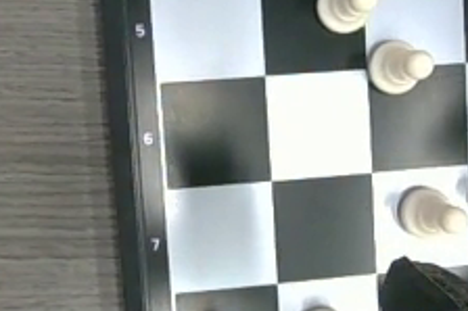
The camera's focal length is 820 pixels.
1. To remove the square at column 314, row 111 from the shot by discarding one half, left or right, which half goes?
right
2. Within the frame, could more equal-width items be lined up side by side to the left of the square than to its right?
yes
